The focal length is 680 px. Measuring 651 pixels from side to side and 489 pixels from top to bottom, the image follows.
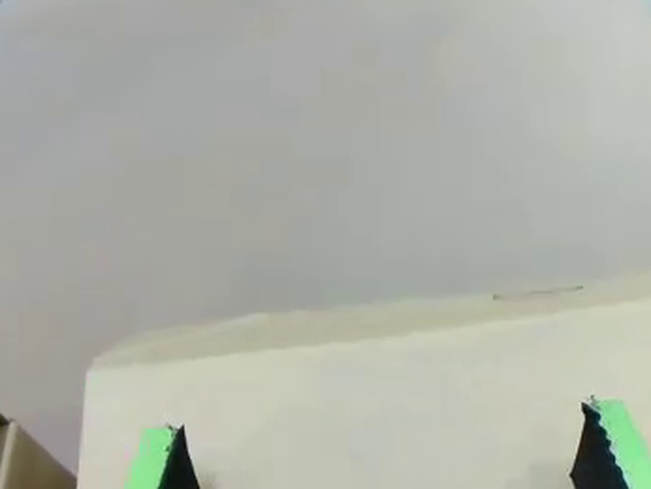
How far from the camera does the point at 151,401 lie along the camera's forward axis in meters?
0.175

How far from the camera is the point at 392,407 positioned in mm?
165

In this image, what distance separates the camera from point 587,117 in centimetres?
36.3

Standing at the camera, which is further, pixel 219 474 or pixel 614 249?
pixel 614 249

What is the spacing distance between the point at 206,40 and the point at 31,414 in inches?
12.32

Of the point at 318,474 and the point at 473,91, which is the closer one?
the point at 318,474

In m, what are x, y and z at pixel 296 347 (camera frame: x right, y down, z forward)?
(-0.008, 0.028, 0.182)

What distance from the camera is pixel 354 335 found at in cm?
18.2

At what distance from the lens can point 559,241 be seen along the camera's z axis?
0.305m

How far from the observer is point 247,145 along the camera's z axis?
1.297 feet

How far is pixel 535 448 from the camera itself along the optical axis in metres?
0.151

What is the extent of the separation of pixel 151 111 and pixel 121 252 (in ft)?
0.422

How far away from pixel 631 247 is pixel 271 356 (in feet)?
0.645

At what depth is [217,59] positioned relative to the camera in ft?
1.550

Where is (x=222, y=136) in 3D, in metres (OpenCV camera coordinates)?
(-0.062, -0.065, 0.405)

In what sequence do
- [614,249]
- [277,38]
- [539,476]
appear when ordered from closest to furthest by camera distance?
[539,476] → [614,249] → [277,38]

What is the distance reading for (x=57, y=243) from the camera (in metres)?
0.367

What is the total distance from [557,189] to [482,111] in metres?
0.075

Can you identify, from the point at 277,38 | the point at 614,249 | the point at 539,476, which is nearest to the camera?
the point at 539,476

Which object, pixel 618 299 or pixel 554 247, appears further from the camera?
pixel 554 247

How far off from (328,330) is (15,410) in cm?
18.8

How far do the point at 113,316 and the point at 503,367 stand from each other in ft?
0.702

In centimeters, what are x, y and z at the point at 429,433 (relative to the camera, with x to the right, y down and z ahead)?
(2.5, 4.6, 15.9)
